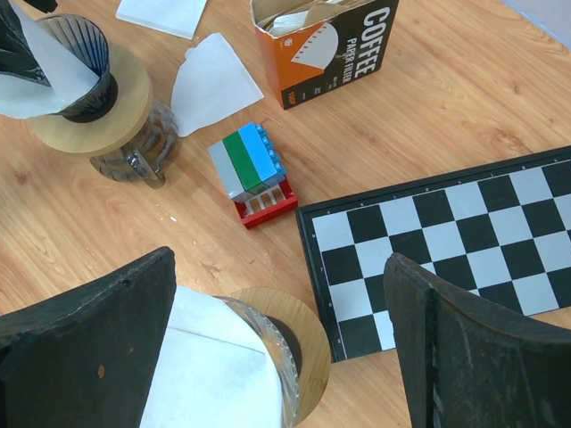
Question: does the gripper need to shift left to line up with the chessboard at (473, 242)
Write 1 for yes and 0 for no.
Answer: 0

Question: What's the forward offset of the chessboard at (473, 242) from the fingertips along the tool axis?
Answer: about 144mm

